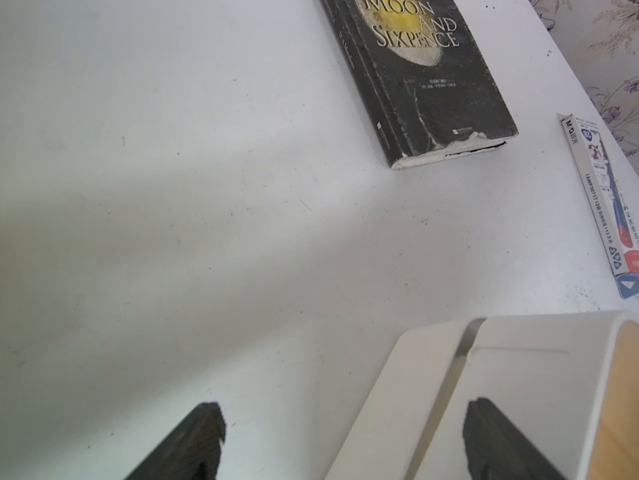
> Could you check if the slim printed carton near (607, 202) is closer to the camera than 26 inches?
A. No
B. Yes
B
> Would you say point (256, 83) or the black book near (415, 49) is farther from the camera?
A. point (256, 83)
B. the black book near (415, 49)
B
> Under 10 inches from the camera, point (248, 155)?
A. Yes
B. No
A
> Give me the depth of point (290, 461).
A. 1.6 inches
B. 14.0 inches
C. 6.7 inches
D. 3.2 inches
C
> Is point (429, 314) further back in the scene than point (134, 432)?
A. Yes
B. No
A
> Depth estimate for point (317, 84), please.
A. 21.2 inches
B. 9.9 inches
B
> Guess how far point (395, 72) is from the lens.
A. 21.2 inches
B. 5.1 inches
C. 10.4 inches
D. 43.3 inches
C
